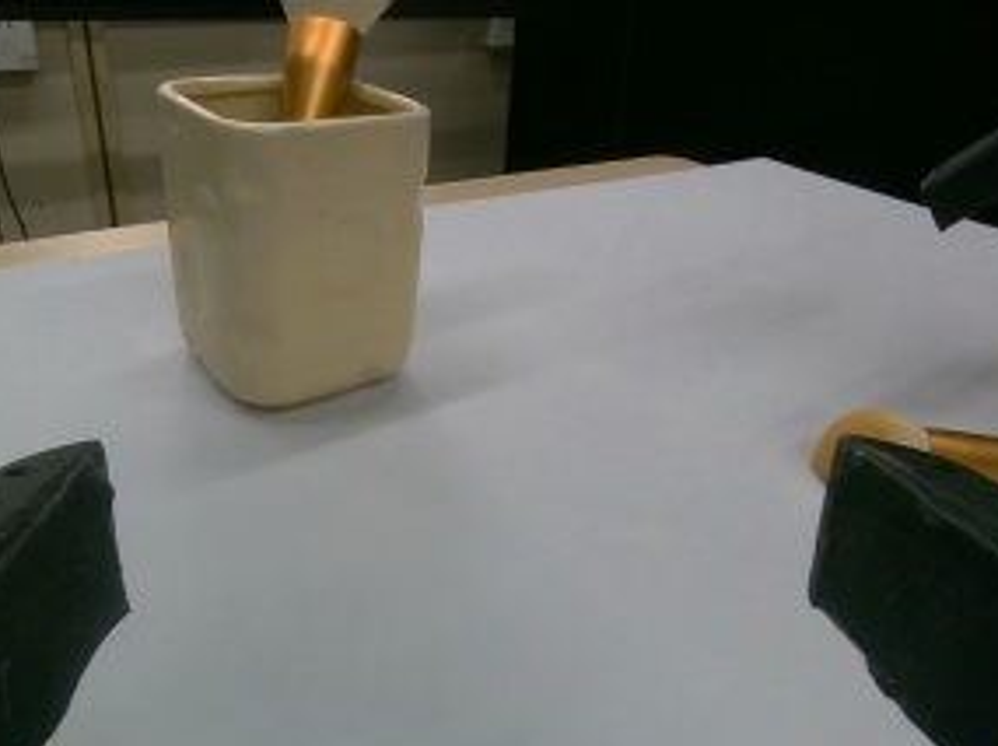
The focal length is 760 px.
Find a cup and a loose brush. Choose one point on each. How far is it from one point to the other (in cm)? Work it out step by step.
Cup: at (295, 239), depth ≈ 25.7 cm
Loose brush: at (996, 457), depth ≈ 27.4 cm
Difference in the image plane ≈ 26.3 cm
Depth difference = 27.4 − 25.7 = 1.7 cm
Distance = √(difference in the image plane² + depth difference²) = √(26.3² + 1.7²) = 26.4 cm
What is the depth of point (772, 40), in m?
1.16
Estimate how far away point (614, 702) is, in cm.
19.6
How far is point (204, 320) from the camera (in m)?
0.29
